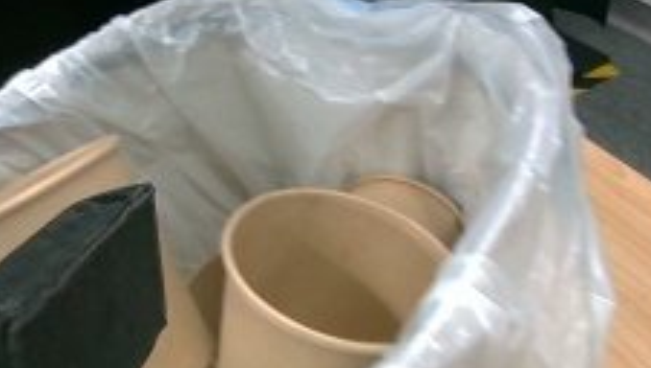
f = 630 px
Distance of the cups seen at (318, 303) from the lens? Give it in centimetres. Digits only. 22
So how far is the spot at (329, 145) from the cups seen at (318, 303)? Give it in centimetres. Digits only. 7
Tell me if the spot at (364, 323) is farther away than the spot at (522, 357). Yes
the spot at (456, 217) further than 40 centimeters from cam No
In terms of distance to the camera, which is greater: the spot at (329, 145) or the spot at (24, 320)? spot at (329, 145)
